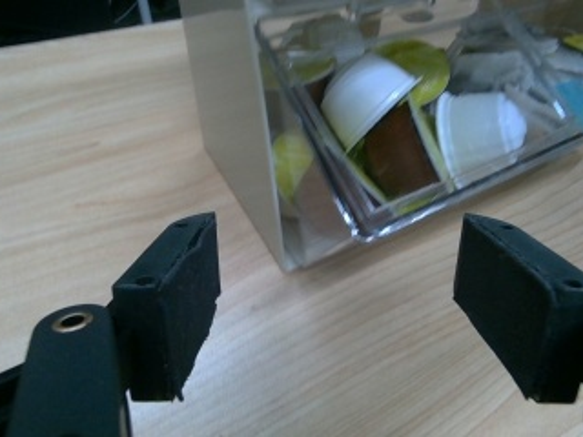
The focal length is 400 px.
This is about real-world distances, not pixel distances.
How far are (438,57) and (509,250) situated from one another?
0.189 metres

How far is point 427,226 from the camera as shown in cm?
24.9

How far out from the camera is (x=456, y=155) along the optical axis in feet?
0.611

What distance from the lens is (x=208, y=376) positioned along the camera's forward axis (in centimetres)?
18.6

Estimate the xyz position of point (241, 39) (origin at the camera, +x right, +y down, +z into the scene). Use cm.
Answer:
(-2.0, -7.2, 15.9)

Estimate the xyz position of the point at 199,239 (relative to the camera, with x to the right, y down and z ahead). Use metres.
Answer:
(-0.021, 0.005, 0.090)

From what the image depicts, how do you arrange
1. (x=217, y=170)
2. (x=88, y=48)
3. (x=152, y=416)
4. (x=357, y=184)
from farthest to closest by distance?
(x=88, y=48) > (x=217, y=170) > (x=152, y=416) > (x=357, y=184)

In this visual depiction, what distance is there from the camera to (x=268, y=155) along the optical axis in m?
0.177

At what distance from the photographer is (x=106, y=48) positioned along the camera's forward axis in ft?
1.244

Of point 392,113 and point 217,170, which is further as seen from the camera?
point 217,170

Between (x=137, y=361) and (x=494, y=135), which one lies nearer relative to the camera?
(x=137, y=361)

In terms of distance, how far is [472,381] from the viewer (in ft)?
0.617

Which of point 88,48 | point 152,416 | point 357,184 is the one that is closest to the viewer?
point 357,184

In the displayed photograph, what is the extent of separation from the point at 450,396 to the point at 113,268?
0.611ft

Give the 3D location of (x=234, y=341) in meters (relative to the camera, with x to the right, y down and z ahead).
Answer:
(-0.028, 0.061, 0.197)

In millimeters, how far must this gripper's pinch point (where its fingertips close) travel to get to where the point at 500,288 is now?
45

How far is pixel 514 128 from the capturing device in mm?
188

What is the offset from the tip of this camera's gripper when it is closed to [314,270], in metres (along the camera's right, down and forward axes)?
(0.001, 0.022, 0.113)

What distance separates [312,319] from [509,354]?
13.5 centimetres

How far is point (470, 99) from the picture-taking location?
0.198 meters

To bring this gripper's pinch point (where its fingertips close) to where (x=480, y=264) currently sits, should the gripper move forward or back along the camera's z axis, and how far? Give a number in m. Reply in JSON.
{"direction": "back", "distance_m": 0.024}

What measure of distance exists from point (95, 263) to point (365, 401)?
0.161 metres

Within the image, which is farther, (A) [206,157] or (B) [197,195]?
(A) [206,157]

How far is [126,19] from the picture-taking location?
1738 mm

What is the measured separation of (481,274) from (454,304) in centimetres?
13.8

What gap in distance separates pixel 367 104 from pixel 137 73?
9.95 inches

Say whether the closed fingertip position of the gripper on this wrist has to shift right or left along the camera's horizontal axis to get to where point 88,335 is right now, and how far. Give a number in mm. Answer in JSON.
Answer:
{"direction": "left", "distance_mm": 45}
